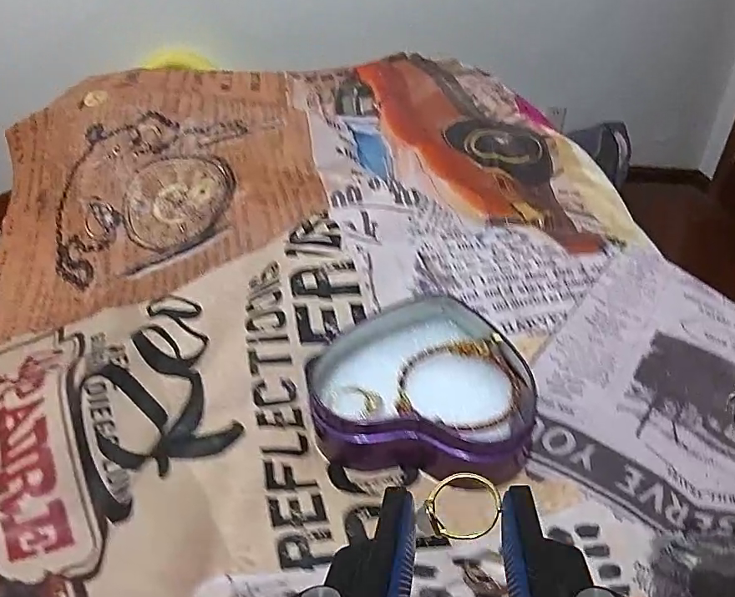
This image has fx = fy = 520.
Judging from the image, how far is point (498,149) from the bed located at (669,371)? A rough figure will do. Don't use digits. Forty-eight centimetres
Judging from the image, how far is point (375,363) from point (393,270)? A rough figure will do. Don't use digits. Ten centimetres
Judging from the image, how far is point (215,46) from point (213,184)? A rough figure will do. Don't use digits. Ninety-four centimetres
